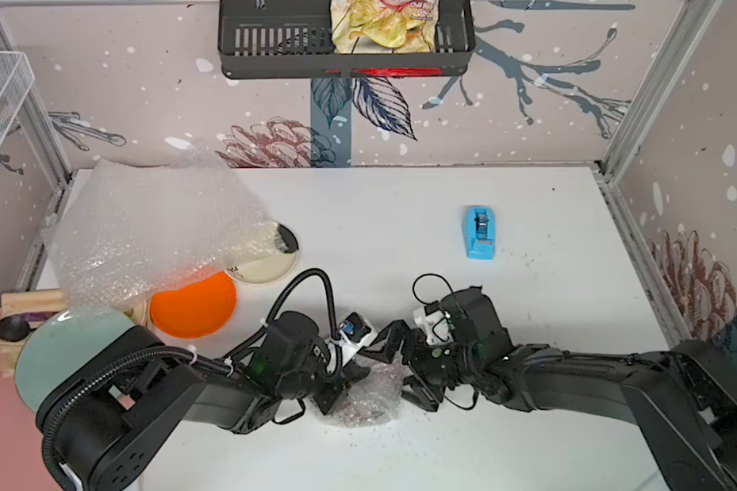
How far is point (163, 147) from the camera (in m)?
1.226
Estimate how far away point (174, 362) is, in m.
0.550
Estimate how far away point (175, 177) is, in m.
1.208
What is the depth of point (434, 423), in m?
0.892
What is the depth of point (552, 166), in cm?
124.9
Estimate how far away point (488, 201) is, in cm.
117.1
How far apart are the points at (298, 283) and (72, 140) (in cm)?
72.0
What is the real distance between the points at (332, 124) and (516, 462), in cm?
70.7
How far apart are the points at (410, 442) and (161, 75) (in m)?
0.782
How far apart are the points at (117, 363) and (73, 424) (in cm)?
6.3
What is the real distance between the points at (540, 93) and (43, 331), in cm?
101.6
